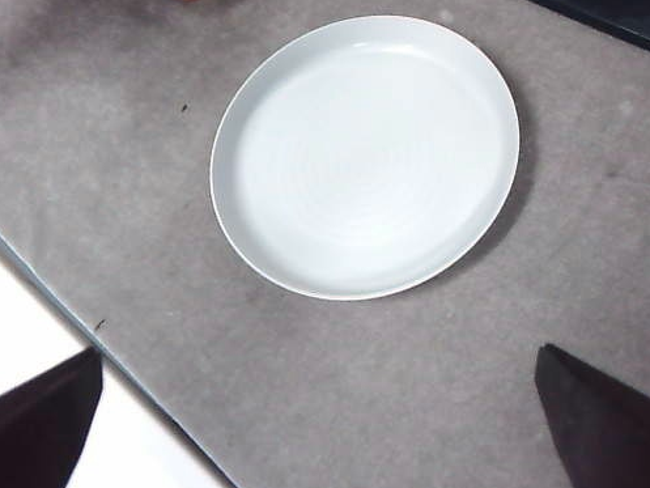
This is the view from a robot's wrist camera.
What is the true 3D distance from pixel 560,130 to the plate at 364,155? Report lengths in cm. Roughly is fine. Write numbers in words.
Answer: Eleven centimetres.
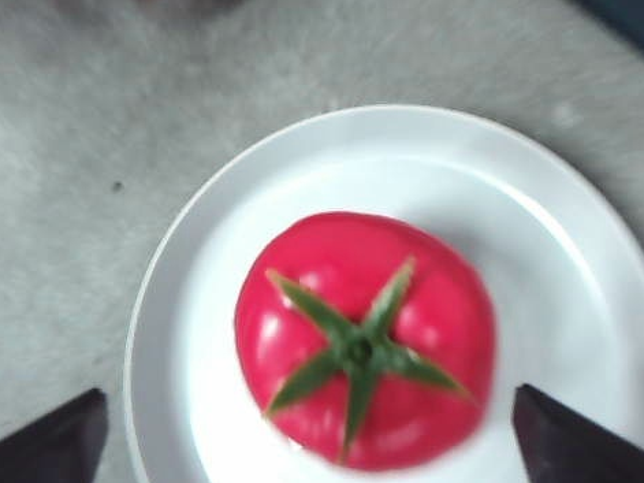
What is the true 3D distance from the tomato at 365,340 to the plate at 573,260? Report lengths in cm. Roughly is fine. Write numbers in words.
Answer: Nine centimetres.
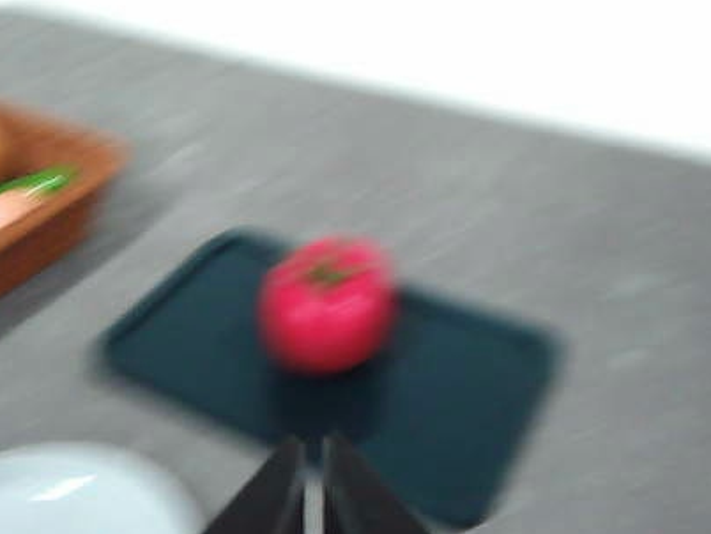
What is the true 3D distance from the tray at 473,389 to pixel 471,167? Report lengths in cm. Roughly is fine. Write numbers in words.
Answer: Twenty-six centimetres.
